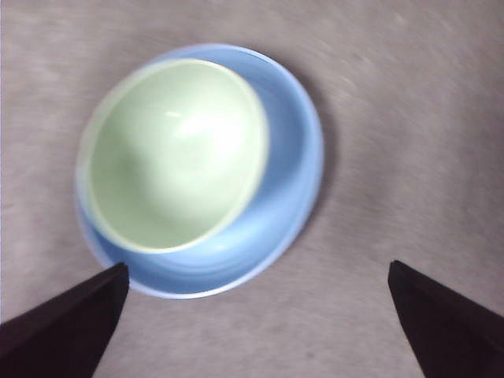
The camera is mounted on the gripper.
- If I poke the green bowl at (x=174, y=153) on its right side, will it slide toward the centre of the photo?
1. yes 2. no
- 2
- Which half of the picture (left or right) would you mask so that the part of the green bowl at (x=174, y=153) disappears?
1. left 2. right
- 1
